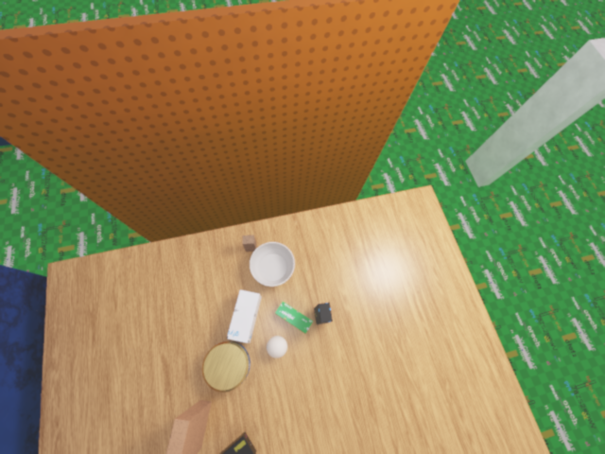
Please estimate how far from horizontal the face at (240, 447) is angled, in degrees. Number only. 1
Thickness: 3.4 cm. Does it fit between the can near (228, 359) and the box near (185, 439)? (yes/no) no
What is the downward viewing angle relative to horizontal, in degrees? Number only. 69
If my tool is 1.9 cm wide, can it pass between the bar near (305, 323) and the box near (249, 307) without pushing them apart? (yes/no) yes
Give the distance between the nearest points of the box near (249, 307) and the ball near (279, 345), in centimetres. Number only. 3.5
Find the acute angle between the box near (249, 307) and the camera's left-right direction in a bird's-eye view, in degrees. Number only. 79
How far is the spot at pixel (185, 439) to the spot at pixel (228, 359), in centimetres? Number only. 14.1
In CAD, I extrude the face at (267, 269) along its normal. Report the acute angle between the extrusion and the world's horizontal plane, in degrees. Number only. 90
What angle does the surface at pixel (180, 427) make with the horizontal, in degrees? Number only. 0
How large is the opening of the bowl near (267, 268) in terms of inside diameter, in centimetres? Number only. 8.8
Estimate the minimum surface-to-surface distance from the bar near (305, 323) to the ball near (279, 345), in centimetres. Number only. 3.0
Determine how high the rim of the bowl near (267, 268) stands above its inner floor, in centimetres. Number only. 3.4
